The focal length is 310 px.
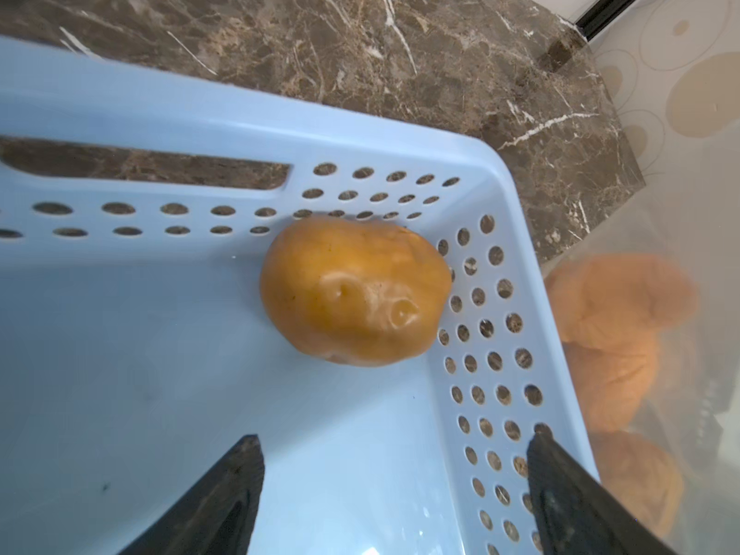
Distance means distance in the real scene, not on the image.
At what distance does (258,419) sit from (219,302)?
0.051 m

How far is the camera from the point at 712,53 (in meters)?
0.414

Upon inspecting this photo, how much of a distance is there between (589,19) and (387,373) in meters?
0.685

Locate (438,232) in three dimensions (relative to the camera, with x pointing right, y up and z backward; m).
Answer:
(0.038, 0.023, -0.168)

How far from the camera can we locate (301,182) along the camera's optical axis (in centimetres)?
11.3

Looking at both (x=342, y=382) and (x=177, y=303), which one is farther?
(x=342, y=382)

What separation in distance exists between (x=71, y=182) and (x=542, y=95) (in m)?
0.430

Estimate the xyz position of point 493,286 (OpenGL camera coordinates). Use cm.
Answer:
(5.8, -0.4, -14.1)

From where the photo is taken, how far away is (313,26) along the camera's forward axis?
0.712 ft

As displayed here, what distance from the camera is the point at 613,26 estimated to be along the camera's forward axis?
50.6 centimetres

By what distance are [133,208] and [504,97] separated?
13.27 inches

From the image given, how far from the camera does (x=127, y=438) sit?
120 mm

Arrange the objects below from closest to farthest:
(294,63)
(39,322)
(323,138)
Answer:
1. (323,138)
2. (39,322)
3. (294,63)

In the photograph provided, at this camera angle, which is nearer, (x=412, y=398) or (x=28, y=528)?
(x=28, y=528)

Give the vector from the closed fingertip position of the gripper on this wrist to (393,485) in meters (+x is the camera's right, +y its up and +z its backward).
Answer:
(0.004, -0.049, -0.063)

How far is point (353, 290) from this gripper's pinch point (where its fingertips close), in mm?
54

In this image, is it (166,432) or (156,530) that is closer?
(156,530)

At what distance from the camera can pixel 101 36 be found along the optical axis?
155mm

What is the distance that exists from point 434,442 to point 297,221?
13.5cm

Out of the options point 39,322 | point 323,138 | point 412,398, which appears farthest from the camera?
point 412,398

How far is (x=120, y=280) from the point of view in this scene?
0.428ft

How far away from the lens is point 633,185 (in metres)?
0.419

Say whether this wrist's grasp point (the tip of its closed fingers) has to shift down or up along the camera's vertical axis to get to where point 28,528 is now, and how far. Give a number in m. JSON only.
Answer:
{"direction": "down", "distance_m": 0.022}

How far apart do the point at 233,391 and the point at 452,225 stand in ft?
0.410

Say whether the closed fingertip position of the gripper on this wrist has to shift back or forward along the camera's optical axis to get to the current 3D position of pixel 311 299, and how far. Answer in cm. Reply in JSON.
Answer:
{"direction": "forward", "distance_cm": 2.4}

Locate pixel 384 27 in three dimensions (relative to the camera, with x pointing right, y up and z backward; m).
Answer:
(0.012, 0.191, -0.252)

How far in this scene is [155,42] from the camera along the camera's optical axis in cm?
16.6
